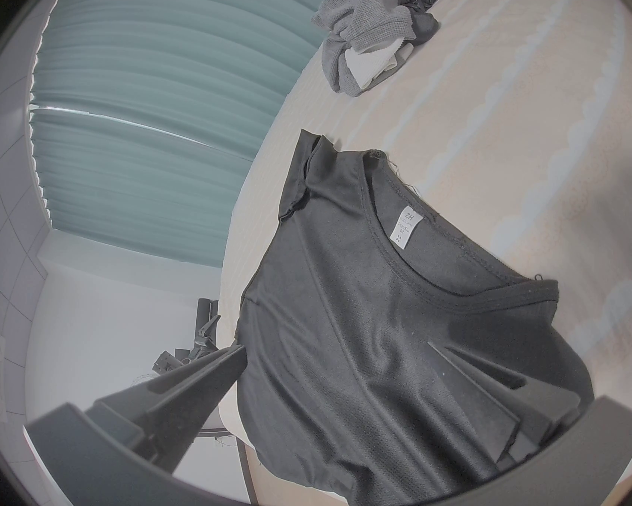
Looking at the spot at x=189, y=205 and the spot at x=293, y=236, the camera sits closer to the spot at x=293, y=236.
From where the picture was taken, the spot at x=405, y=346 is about 4.8 in away.
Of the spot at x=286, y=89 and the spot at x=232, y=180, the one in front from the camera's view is the spot at x=286, y=89.
